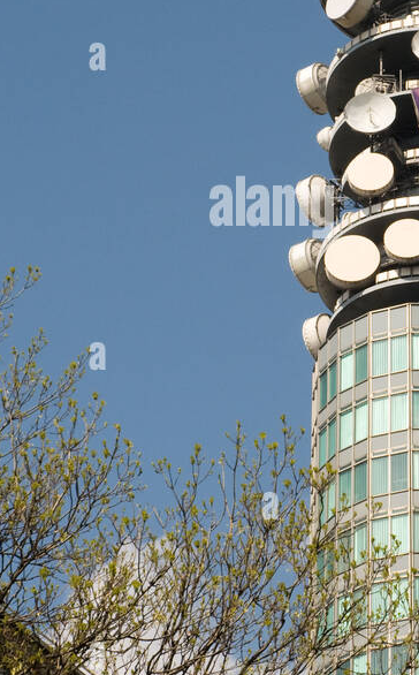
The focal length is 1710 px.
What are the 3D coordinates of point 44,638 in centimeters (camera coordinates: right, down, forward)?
(-256, 468, 2697)

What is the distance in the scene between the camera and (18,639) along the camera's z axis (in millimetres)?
26622

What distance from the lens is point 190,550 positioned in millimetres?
27865

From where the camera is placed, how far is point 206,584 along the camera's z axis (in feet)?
90.6

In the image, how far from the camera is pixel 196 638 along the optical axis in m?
27.3

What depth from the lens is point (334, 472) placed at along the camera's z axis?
107 ft

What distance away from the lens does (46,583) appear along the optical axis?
2649 centimetres

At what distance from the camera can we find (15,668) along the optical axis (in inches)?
1013

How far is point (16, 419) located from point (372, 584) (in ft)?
27.3

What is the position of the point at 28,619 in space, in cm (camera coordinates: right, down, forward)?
(-274, 427, 2630)

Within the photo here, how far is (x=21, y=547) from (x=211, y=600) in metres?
3.29

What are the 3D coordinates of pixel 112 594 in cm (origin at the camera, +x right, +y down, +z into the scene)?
(-149, 395, 2655)

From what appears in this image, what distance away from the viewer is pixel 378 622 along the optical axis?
31.3m

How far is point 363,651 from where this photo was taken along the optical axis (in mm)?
29078
